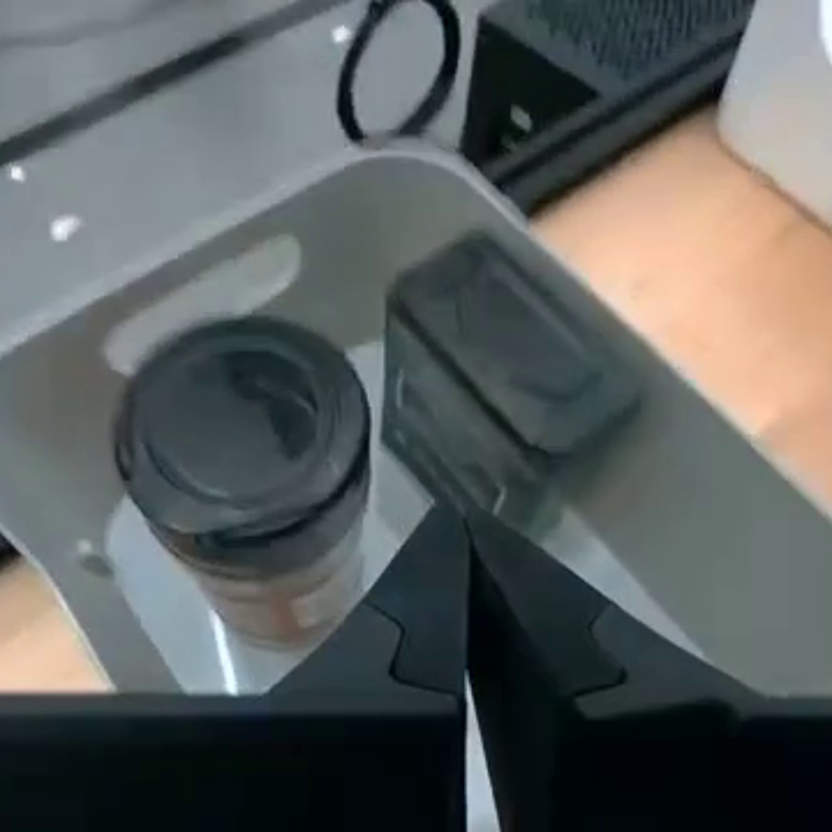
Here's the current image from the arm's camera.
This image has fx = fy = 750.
The distance between the lens and the black lid @ column 246, row 417 is 121 millimeters.
The width across the black lid @ column 246, row 417 works out to 40 millimeters.
